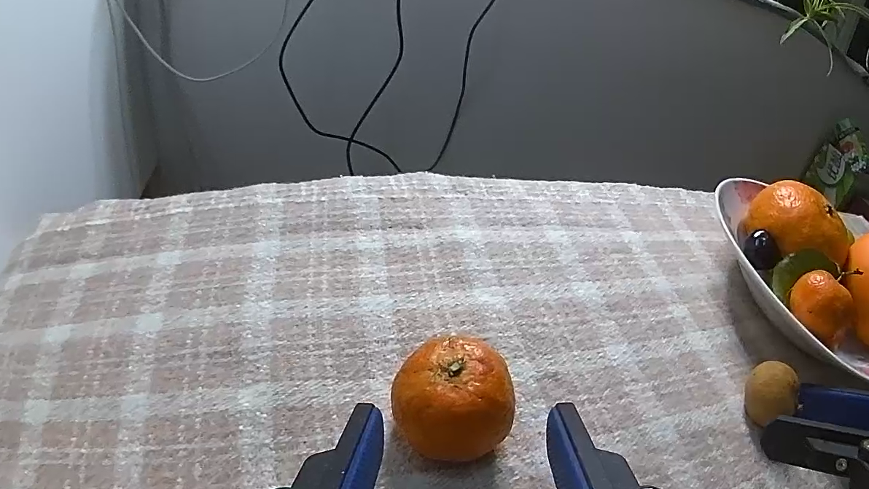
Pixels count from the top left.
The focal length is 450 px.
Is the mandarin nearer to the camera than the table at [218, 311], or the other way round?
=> the mandarin
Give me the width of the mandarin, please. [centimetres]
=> 3.7 cm
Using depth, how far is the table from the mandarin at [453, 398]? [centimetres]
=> 10.5 cm
